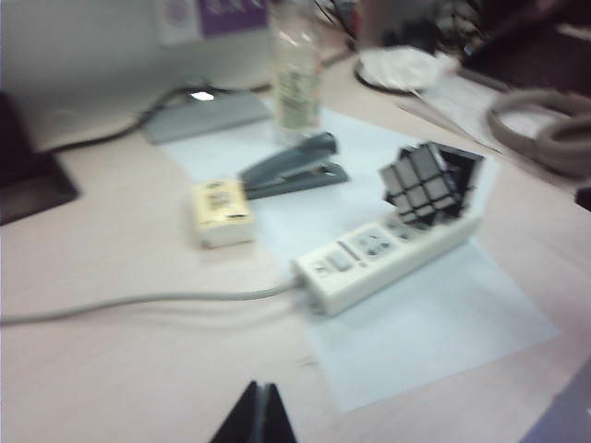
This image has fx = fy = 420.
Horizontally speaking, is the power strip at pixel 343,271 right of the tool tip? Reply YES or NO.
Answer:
YES
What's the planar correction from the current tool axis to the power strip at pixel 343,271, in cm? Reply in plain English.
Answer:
Aligning the claw with the power strip at pixel 343,271 in the end effector's frame takes 4.2 cm right and 13.4 cm down.
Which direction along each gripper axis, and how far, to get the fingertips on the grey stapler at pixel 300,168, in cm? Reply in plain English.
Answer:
Move 0.2 cm right, 10.1 cm down and 39.0 cm forward.
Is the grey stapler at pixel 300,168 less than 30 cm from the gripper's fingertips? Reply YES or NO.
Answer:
NO
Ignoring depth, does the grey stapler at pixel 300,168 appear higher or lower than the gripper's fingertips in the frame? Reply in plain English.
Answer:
The grey stapler at pixel 300,168 is higher in the frame.
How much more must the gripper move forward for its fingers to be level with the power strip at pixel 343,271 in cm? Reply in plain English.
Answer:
About 23.2 cm, forward only.
